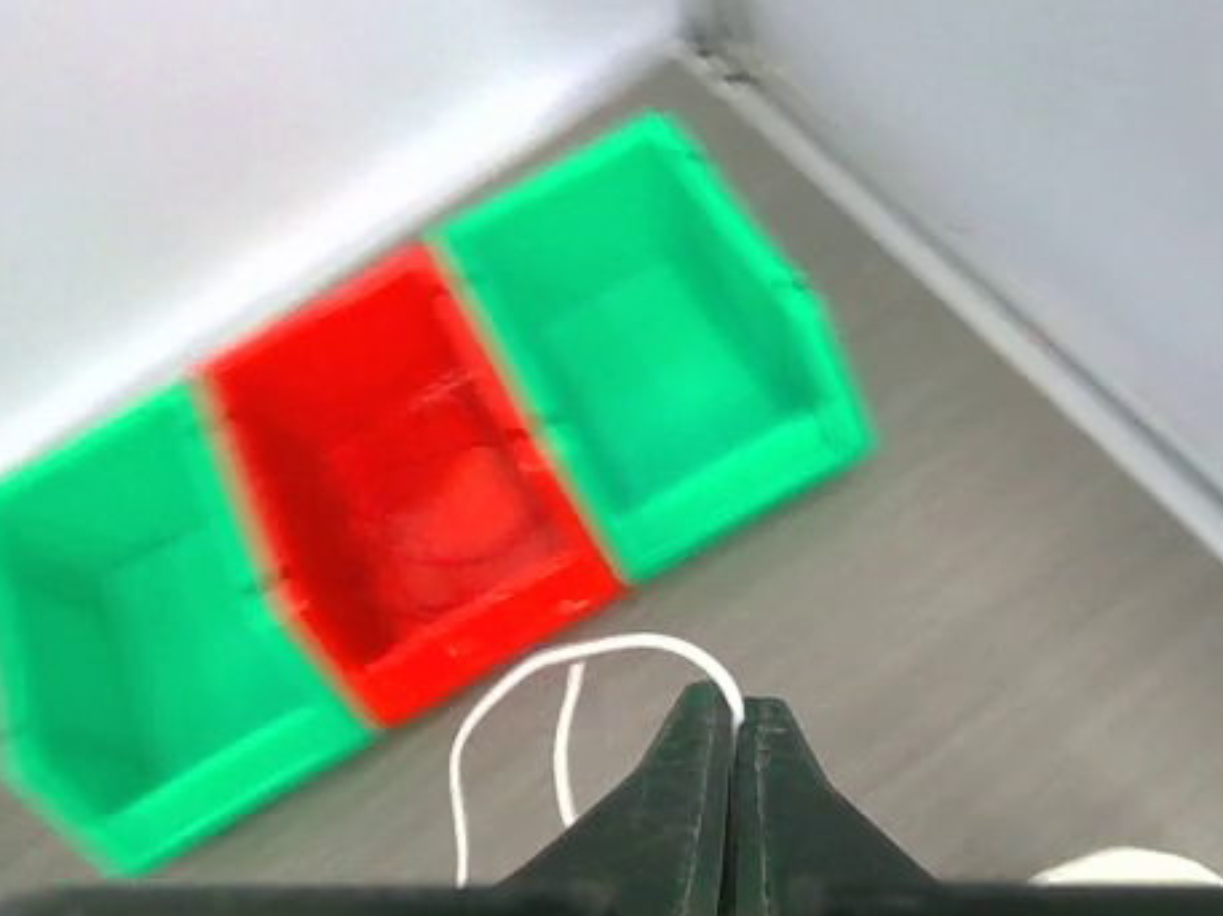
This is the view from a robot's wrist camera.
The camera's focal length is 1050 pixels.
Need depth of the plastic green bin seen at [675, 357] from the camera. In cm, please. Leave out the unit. 51.1
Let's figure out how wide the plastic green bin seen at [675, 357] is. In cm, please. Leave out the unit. 11.9
